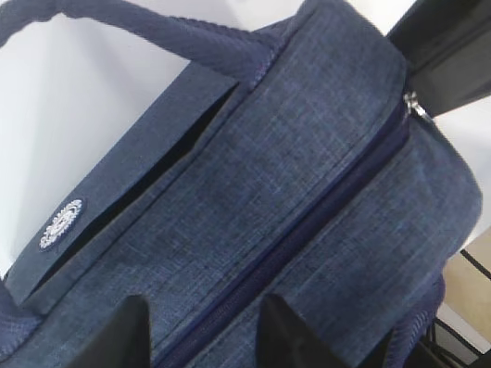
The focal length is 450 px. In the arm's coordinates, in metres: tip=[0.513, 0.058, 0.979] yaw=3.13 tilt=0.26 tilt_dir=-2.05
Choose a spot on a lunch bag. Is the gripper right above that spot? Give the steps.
Lunch bag: at (269, 185)
Where the gripper would land: (187, 287)
Error right in the image ≈ 0.028 m
Error up in the image ≈ 0.038 m
Image right, in the arm's axes = (cos(yaw), sin(yaw)) = (cos(3.13), sin(3.13)) = (-1.000, 0.012)
Image up, in the arm's axes = (-sin(yaw), cos(yaw)) = (-0.012, -1.000)
Move = error right × image right + error up × image up = 0.028 × (-1.000, 0.012) + 0.038 × (-0.012, -1.000) = (-0.028, -0.038) m
Target = tip + move = (0.513, 0.058) + (-0.028, -0.038) = (0.485, 0.020) m
Distance to move = √((-0.028)² + (-0.038)²) = 0.047 m
Lined up (within 0.02 m)? 0.047 ≥ 0.02, so no
